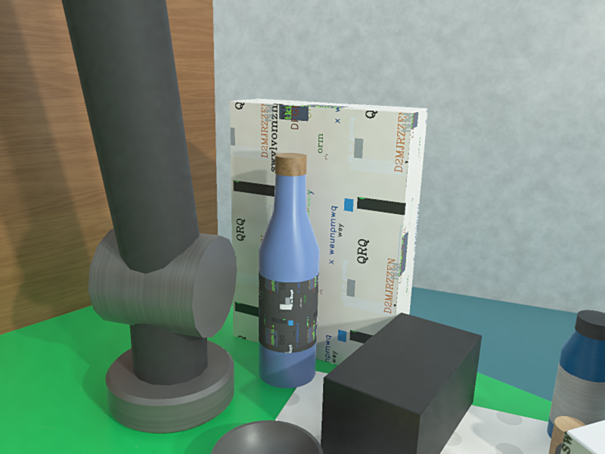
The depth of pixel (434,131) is 261.9 cm.
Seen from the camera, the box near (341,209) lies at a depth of 54.3 cm.
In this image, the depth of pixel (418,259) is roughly 281.6 cm.
